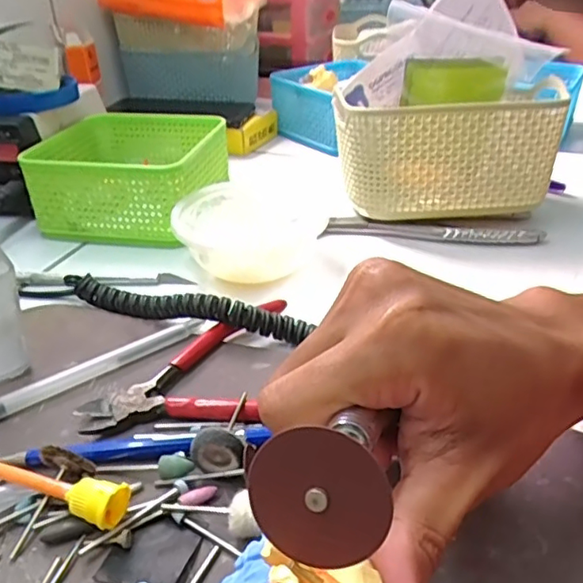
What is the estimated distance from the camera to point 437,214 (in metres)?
0.434

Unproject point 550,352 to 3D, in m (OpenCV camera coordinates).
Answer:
(0.089, 0.021, 0.199)

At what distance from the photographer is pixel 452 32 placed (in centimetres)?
39.3

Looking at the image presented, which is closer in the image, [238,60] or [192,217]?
[192,217]

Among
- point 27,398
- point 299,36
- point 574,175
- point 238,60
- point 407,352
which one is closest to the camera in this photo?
point 407,352

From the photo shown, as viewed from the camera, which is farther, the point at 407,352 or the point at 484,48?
the point at 484,48

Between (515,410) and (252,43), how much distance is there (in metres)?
0.634

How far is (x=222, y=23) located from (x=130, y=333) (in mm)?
401

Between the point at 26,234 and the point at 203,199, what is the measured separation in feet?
0.520

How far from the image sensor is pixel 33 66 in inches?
17.49

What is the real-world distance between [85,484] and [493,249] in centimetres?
32.0

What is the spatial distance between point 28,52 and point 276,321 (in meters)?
0.296

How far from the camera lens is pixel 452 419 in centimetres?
17.0

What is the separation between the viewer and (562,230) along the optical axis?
44.1 centimetres

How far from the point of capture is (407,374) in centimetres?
16.3

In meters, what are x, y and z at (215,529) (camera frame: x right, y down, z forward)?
(-0.030, 0.093, 0.228)

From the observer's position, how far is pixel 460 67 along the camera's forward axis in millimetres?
421

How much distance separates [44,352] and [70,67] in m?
0.415

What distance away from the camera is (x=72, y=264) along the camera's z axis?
17.28 inches

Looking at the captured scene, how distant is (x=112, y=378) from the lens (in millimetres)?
310

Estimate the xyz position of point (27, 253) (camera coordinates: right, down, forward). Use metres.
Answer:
(-0.204, -0.030, 0.450)

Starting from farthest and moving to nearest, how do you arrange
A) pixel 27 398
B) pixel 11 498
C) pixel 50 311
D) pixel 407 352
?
1. pixel 50 311
2. pixel 27 398
3. pixel 11 498
4. pixel 407 352

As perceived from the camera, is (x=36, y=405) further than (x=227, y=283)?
No
